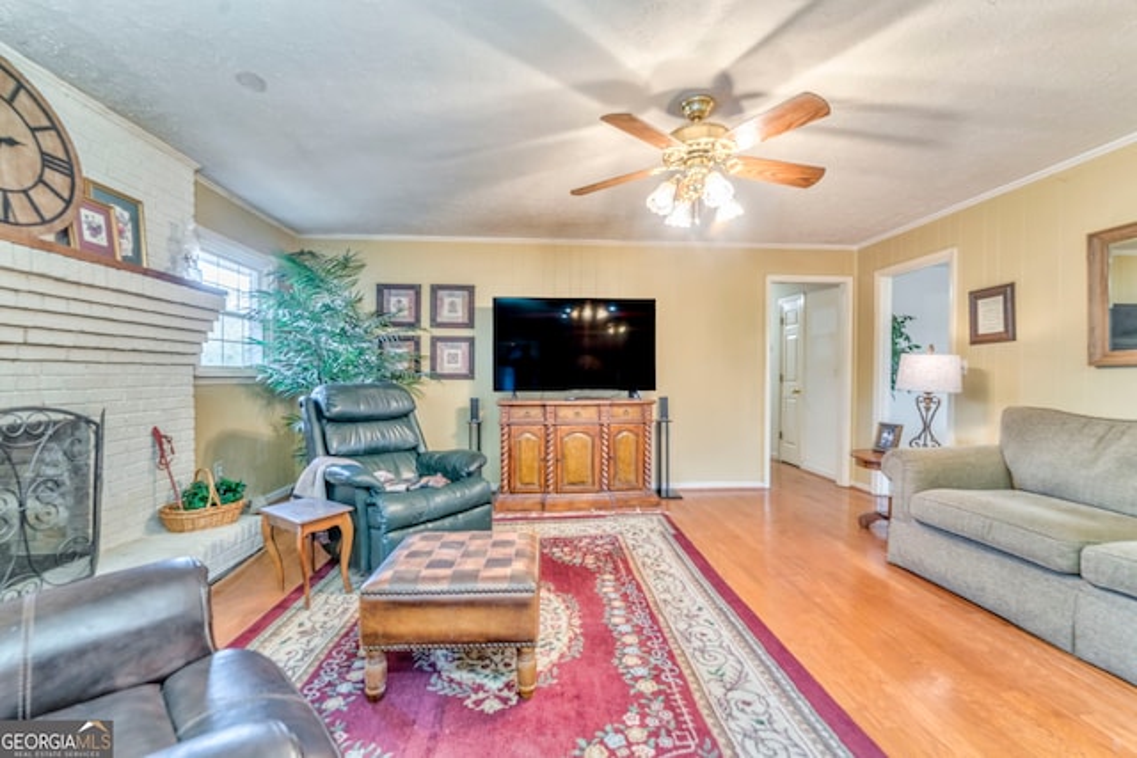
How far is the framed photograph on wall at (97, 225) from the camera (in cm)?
224.6
